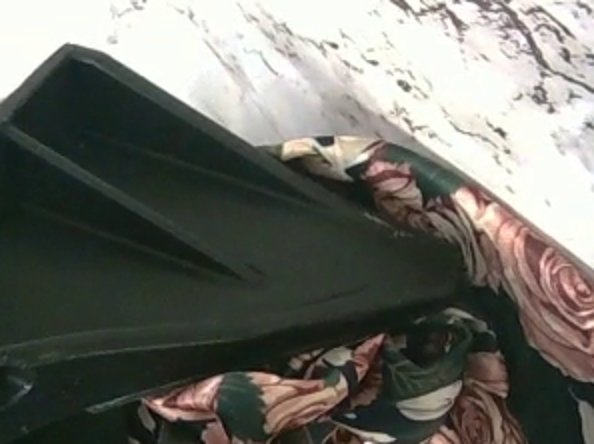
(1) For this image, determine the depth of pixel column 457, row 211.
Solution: 13.1 cm
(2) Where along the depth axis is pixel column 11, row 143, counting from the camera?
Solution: 12.8 cm
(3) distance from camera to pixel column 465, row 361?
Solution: 13.8 cm
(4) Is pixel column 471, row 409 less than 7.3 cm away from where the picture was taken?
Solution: no
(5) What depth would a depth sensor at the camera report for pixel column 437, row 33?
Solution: 12.9 cm
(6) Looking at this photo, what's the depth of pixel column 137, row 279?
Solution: 12.5 cm
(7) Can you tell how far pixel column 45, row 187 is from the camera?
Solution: 13.0 cm
